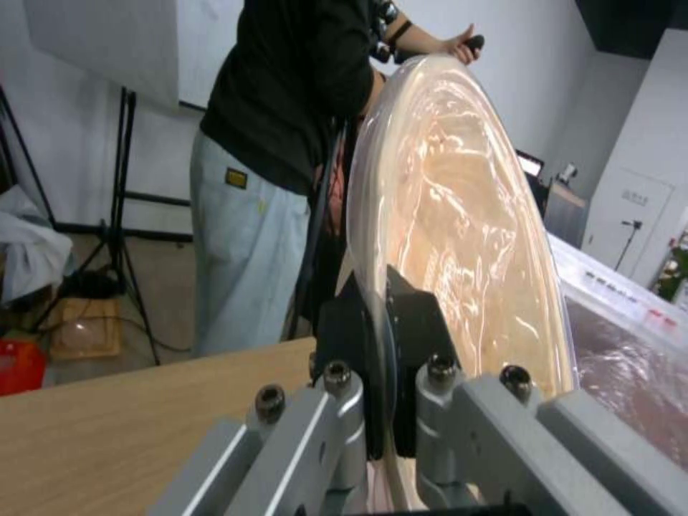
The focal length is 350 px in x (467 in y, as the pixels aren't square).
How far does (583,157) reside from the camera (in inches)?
201.70

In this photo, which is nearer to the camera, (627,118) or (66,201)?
(66,201)

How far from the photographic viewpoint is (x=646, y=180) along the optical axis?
14.630 ft

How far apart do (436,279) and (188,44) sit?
7.338 feet

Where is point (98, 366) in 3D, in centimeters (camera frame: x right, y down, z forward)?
(-102.3, 32.7, 144.2)

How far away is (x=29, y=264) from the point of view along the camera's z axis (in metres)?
1.238

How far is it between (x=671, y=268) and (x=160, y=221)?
18.407 ft

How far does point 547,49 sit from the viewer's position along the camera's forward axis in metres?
4.265

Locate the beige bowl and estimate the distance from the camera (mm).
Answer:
(466, 228), 205 mm

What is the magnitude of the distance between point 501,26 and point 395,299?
13.853ft

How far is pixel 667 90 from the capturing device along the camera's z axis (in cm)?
434.0

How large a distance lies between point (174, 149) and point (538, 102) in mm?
4462

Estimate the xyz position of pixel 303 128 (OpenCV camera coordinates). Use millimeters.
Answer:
(-90, -227, 791)

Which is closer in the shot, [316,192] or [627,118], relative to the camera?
[316,192]

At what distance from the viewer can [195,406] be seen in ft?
1.524

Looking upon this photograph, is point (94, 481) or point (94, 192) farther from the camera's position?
point (94, 192)

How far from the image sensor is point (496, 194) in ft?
0.694

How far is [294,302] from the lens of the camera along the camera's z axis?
96.1 centimetres
